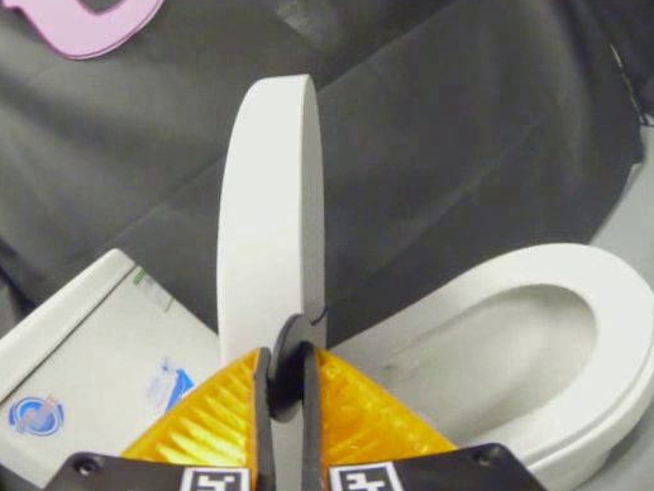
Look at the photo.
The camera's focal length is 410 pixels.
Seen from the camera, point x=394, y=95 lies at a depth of 28 in.
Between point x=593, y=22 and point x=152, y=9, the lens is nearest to point x=152, y=9.
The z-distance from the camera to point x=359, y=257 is 29 in.
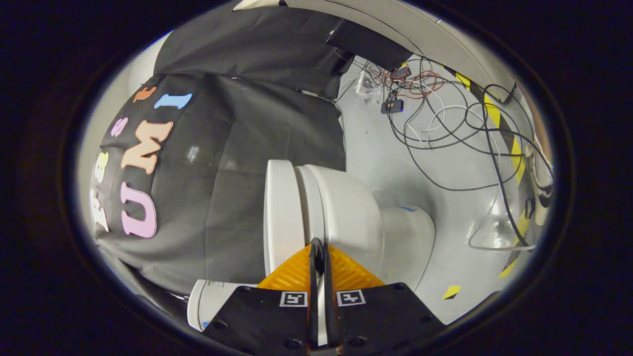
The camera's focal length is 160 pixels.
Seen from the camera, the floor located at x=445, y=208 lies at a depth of 13 in.
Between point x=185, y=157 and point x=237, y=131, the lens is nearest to point x=185, y=157.
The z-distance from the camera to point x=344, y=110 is 37 in.
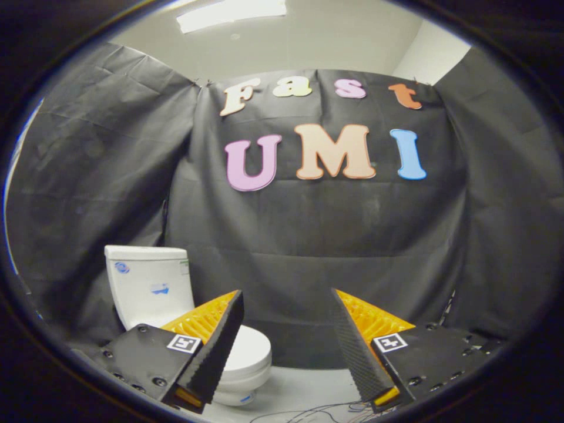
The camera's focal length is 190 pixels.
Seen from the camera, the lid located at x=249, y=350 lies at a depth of 15 in.
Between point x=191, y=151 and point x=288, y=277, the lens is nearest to point x=288, y=277.
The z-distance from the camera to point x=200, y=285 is 33 in.
